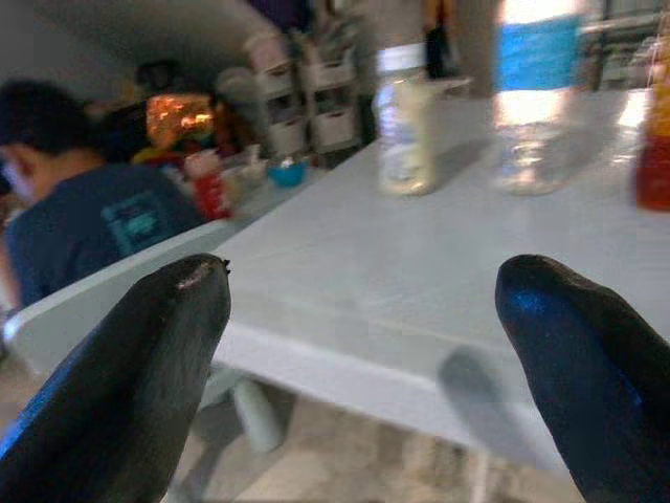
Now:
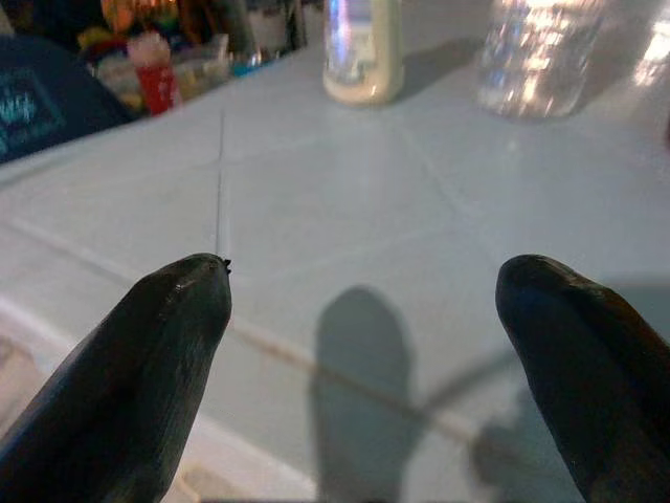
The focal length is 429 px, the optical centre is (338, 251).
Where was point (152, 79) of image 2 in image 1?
[204, 186]
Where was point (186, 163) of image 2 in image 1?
[298, 242]
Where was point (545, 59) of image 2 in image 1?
[537, 151]
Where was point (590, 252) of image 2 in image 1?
[584, 271]
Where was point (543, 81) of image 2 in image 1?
[537, 166]
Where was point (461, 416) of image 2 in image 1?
hidden
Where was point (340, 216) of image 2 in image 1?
[418, 265]
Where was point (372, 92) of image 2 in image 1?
[416, 185]
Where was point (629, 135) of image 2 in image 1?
[603, 200]
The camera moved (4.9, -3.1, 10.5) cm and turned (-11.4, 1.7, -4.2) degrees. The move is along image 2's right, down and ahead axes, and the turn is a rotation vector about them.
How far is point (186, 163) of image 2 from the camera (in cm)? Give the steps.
Match in image 1: (298, 242)
Lens distortion: small
With the camera's turn undone = (298, 242) rotated by (11.4, -1.7, 4.2) degrees = (288, 151)
Disparity in x = 288 − 186 = 102 px
Pixels from centre = 288 − 338 = -50 px
Depth = (focal length × move right − pixels from centre × move ahead) / disparity = (429 × 4.9 − (-50) × 10.5) / 102 = (2102.1 − (-525)) / 102 = 2627.1 / 102 = 25.8 cm
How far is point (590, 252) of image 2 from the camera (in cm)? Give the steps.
Match in image 1: (584, 271)
Lens distortion: small
With the camera's turn undone = (584, 271) rotated by (11.4, -1.7, 4.2) degrees = (570, 203)
Disparity in y = 203 − 252 = -49 px
Pixels from centre = 203 − 251 = -48 px
Depth = (focal length × move down − pixels from centre × move ahead) / disparity = (429 × (-3.1) − (-48) × 10.5) / (-49) = (-1329.9 − (-504)) / (-49) = -825.9 / (-49) = 16.9 cm
